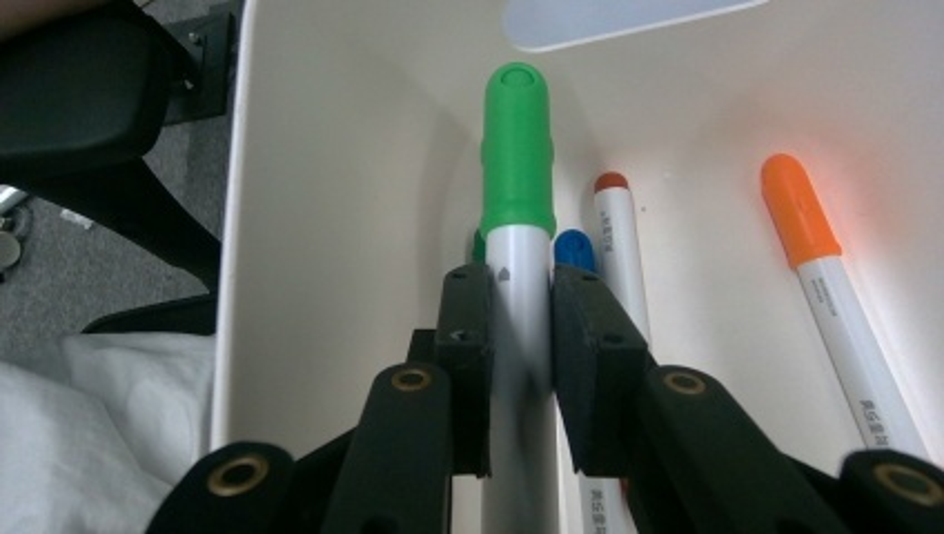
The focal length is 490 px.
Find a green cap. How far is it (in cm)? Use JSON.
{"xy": [515, 156], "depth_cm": 11.2}
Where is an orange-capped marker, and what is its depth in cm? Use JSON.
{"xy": [798, 208], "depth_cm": 18.8}
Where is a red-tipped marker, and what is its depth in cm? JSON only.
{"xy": [615, 223], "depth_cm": 20.0}
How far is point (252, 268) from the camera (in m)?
0.078
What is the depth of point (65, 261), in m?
1.094
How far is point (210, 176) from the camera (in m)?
1.095
